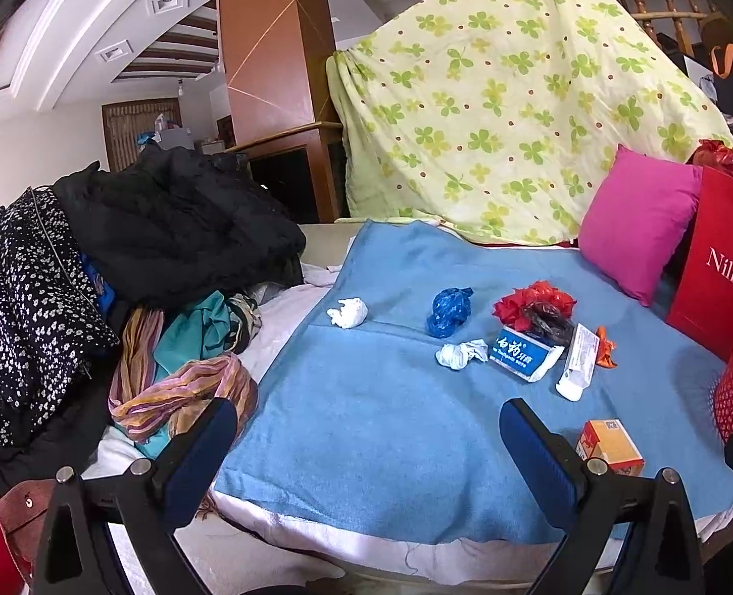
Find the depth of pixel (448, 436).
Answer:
33.3 centimetres
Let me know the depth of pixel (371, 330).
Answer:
55.6 centimetres
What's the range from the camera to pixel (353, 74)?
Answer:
100.8 centimetres
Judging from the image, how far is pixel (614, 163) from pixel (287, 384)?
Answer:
100.2 centimetres
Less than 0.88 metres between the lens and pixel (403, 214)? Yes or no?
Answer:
No
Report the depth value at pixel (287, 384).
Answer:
45.8 centimetres
